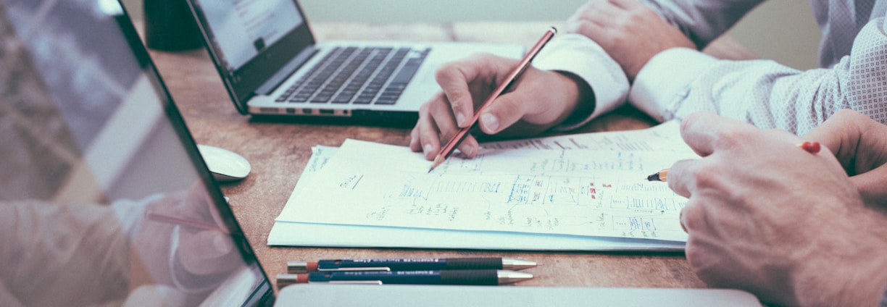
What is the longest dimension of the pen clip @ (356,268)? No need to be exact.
0.04 m
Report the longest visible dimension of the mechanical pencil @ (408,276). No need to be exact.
0.14 m
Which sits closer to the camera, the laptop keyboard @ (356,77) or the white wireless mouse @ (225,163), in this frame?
The white wireless mouse
